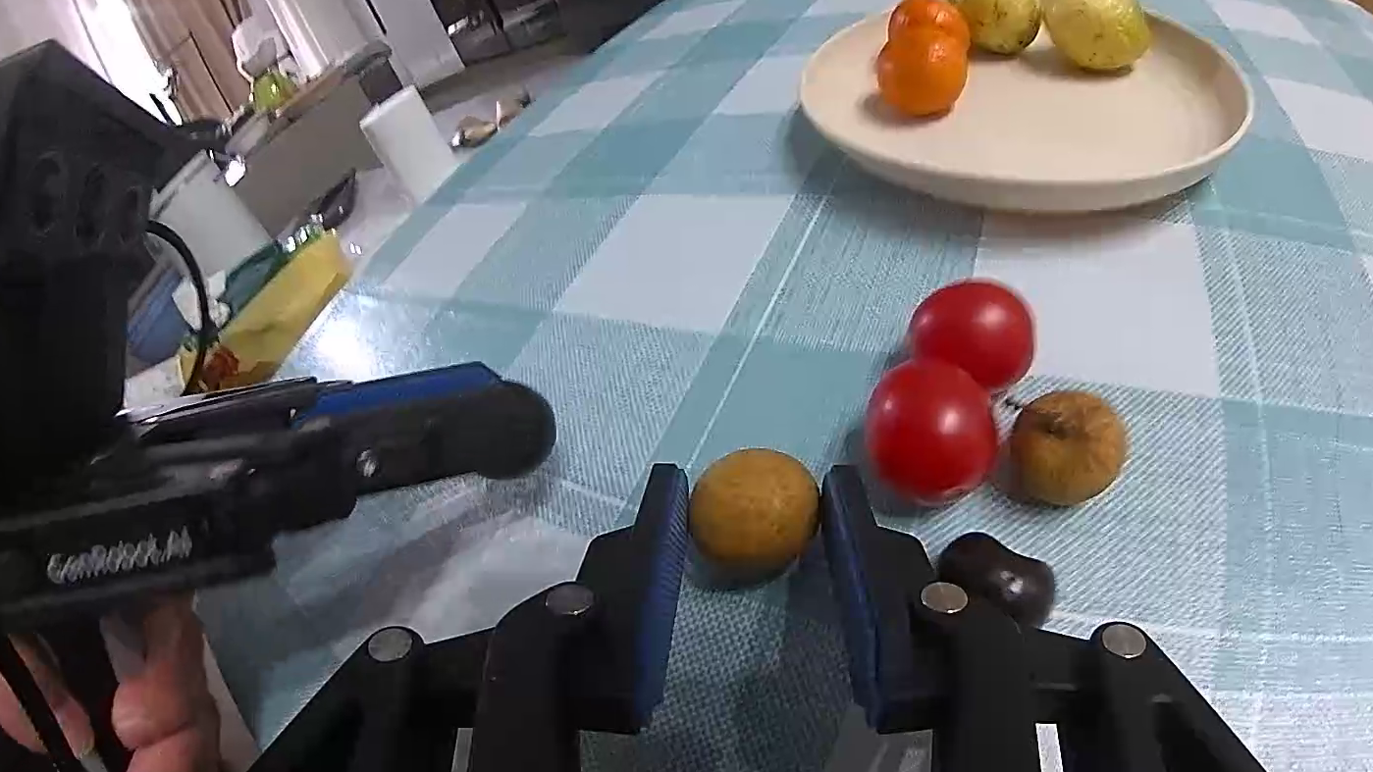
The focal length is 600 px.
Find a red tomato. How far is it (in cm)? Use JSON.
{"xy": [928, 415], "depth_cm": 12.1}
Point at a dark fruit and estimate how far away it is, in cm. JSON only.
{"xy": [1016, 584], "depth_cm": 10.0}
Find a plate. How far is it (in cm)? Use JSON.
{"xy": [1037, 136], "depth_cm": 21.9}
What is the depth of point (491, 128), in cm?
196.8
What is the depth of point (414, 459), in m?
0.126
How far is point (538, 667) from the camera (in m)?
0.063
